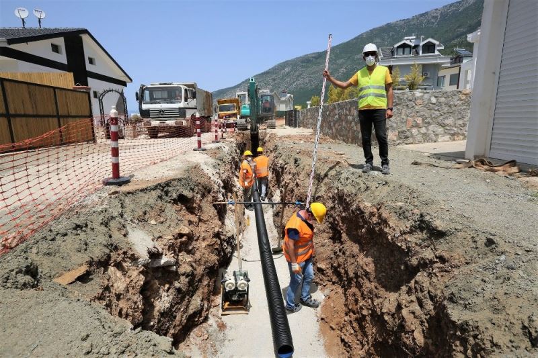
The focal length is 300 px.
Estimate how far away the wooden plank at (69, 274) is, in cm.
277.7
